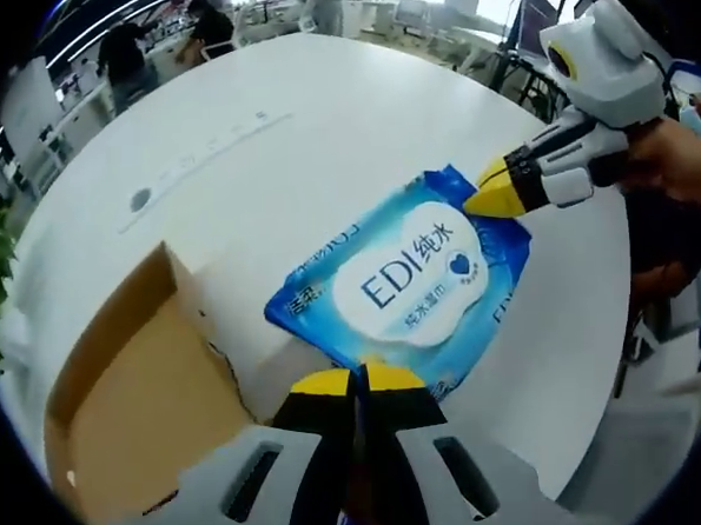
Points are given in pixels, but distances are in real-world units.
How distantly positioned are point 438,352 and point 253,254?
165 mm

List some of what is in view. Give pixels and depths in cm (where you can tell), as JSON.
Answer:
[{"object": "table", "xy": [326, 127], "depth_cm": 29.0}, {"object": "open shoe box", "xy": [138, 386]}, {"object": "wipes pack", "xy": [407, 283], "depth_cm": 14.2}]

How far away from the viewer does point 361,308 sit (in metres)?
0.134

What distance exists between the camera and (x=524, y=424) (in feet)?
0.454

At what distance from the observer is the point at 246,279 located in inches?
7.68

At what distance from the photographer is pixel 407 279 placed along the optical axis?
143mm

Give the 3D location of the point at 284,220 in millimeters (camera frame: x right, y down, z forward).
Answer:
(-61, -38, 222)

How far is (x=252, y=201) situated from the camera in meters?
0.231

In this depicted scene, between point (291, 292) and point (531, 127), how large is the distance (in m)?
0.532

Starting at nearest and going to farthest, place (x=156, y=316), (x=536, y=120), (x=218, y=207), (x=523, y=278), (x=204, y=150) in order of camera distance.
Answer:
1. (x=156, y=316)
2. (x=523, y=278)
3. (x=218, y=207)
4. (x=204, y=150)
5. (x=536, y=120)

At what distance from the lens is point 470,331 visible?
136 millimetres

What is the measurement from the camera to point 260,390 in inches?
6.16

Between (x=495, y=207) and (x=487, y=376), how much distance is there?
13.0cm

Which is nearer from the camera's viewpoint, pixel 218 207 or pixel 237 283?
pixel 237 283

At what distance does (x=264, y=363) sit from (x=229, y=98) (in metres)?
0.446

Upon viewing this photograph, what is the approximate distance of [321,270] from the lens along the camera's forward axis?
144 millimetres

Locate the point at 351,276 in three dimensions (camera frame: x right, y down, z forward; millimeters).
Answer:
(1, 8, 141)

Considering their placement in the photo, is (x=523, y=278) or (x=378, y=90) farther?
(x=378, y=90)
